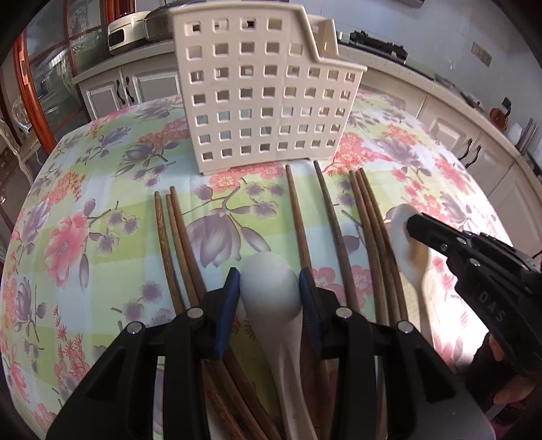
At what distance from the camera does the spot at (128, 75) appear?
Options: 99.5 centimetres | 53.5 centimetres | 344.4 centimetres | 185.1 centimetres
53.5 centimetres
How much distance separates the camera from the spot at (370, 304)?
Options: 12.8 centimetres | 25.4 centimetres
12.8 centimetres
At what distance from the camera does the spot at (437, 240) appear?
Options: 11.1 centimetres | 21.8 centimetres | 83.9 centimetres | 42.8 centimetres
11.1 centimetres
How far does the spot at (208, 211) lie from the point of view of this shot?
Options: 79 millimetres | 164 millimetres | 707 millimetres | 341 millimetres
164 millimetres
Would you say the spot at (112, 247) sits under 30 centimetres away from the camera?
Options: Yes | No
Yes
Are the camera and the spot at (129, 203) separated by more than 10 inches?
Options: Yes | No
No
